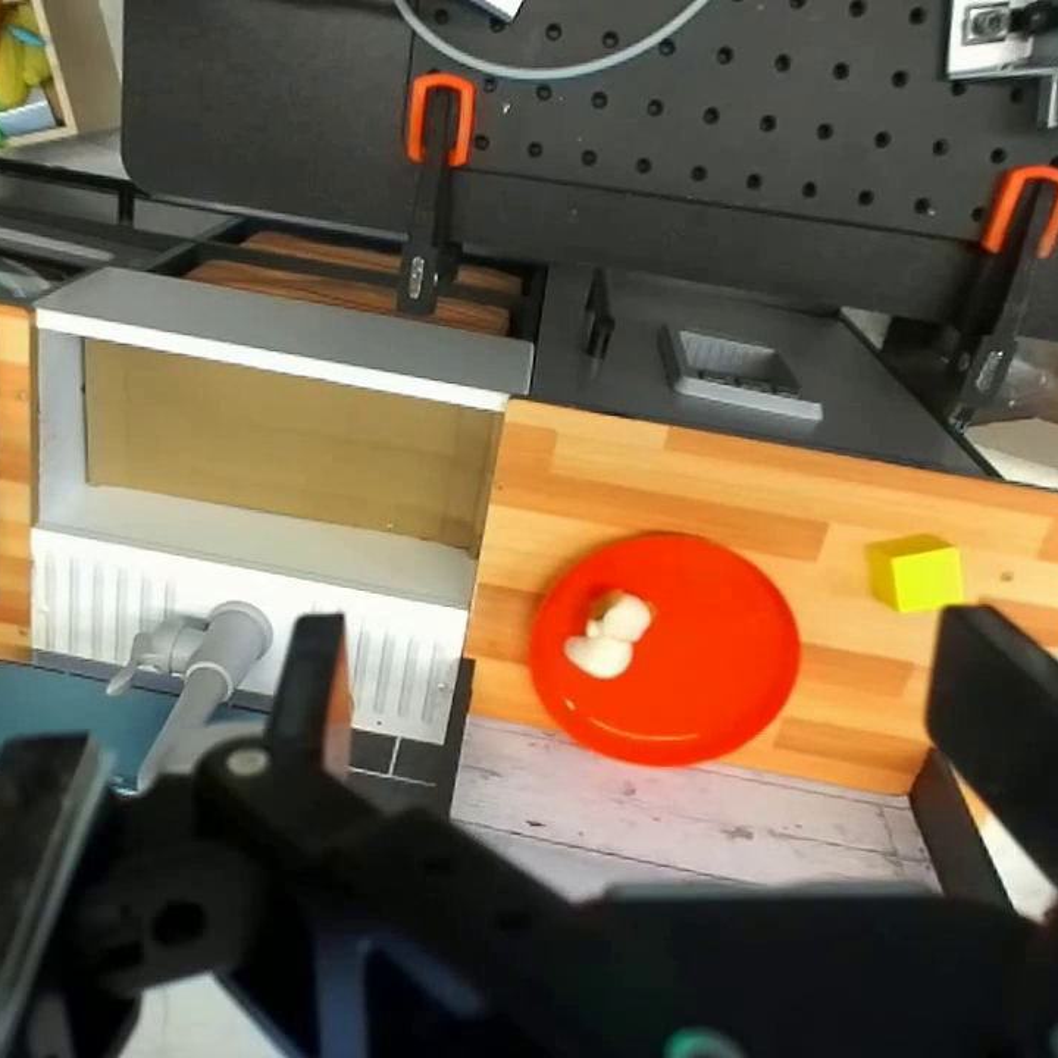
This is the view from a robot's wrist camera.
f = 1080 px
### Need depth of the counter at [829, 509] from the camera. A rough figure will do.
approximately 72 cm

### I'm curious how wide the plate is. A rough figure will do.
approximately 19 cm

